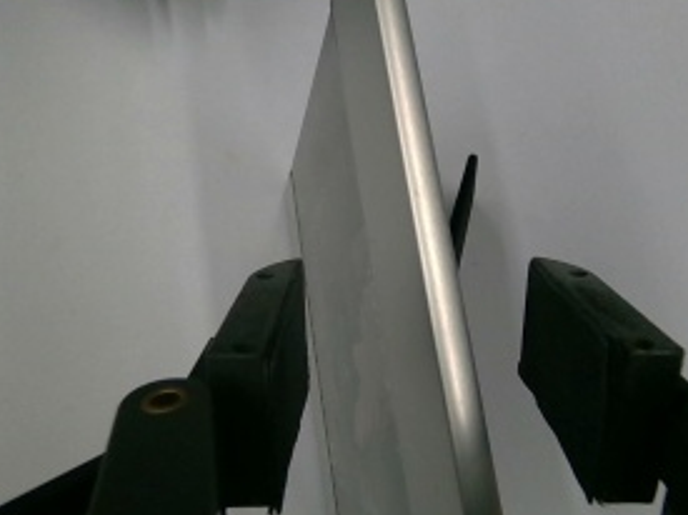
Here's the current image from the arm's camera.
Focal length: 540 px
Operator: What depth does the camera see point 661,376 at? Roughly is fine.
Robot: 68 millimeters
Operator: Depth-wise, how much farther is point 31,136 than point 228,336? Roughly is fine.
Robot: 181 millimeters
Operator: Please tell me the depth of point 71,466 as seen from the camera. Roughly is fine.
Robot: 229 millimeters
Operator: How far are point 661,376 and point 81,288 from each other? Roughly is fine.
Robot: 235 millimeters
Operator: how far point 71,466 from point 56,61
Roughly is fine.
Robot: 186 millimeters
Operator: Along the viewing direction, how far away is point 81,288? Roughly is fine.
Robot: 244 millimeters
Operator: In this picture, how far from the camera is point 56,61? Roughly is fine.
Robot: 264 millimeters
